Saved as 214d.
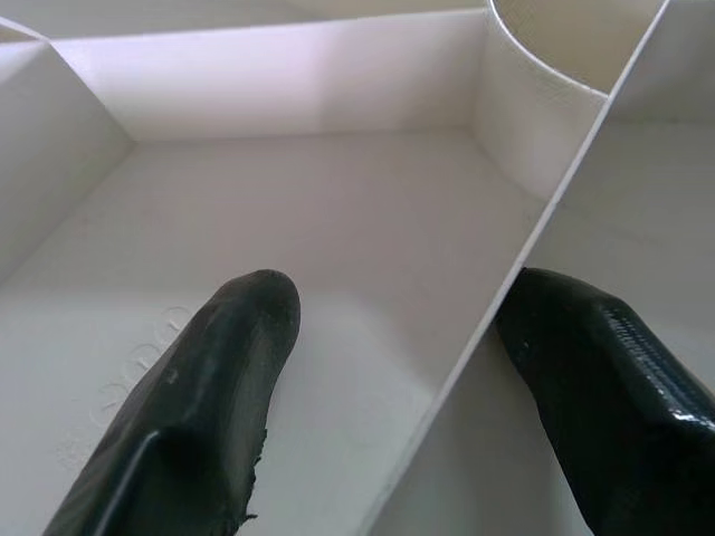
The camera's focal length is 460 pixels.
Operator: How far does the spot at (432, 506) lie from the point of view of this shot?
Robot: around 8 cm
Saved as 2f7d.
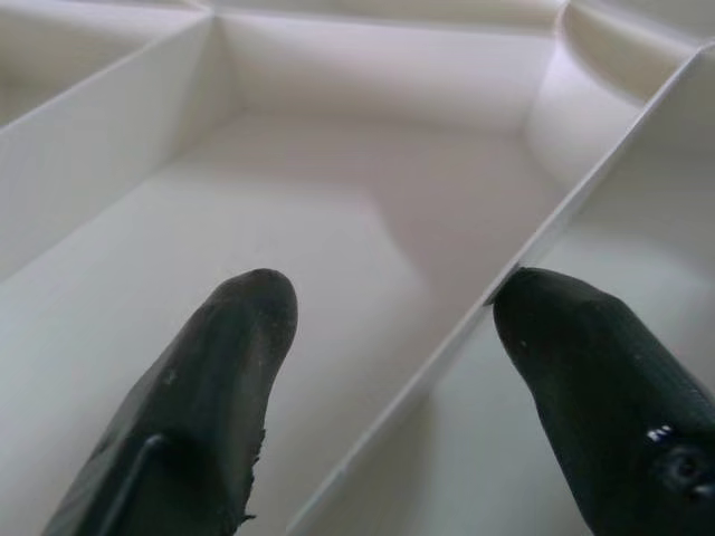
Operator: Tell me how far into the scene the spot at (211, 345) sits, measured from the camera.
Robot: around 7 cm
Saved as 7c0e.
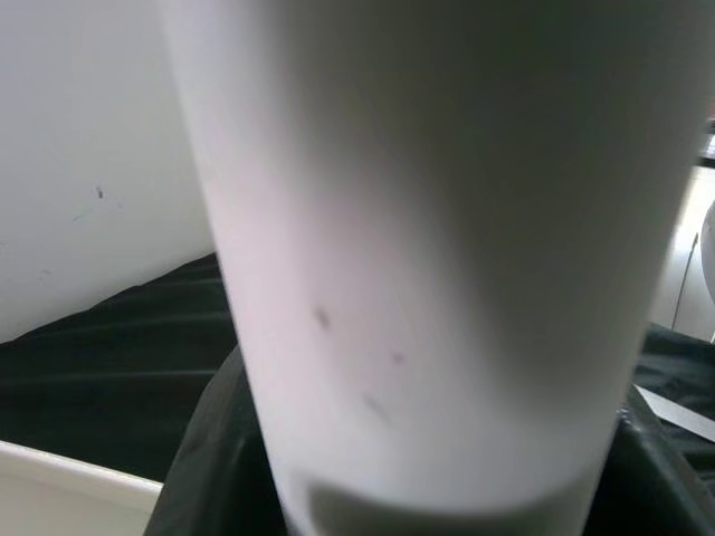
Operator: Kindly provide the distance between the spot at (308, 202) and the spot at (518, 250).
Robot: around 2 cm
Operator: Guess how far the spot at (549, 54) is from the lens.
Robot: around 4 cm
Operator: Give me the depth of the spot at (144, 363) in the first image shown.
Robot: around 11 cm
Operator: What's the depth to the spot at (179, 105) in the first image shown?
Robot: around 16 cm
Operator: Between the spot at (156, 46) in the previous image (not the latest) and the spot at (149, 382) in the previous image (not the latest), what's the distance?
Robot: around 16 cm
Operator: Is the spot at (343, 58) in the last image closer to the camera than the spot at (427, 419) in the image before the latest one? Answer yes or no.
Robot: yes
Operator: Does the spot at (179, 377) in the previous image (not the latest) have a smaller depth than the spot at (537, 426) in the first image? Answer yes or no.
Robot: yes
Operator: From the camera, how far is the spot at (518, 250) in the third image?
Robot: around 5 cm
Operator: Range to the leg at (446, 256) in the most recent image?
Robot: around 5 cm
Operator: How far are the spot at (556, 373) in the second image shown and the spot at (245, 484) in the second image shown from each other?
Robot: around 5 cm
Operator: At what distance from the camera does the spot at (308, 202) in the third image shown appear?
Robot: around 5 cm
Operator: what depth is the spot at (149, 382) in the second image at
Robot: around 6 cm
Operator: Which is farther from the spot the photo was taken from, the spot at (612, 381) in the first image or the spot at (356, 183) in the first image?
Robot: the spot at (356, 183) in the first image
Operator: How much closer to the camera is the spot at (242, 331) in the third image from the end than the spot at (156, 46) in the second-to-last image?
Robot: 11 cm
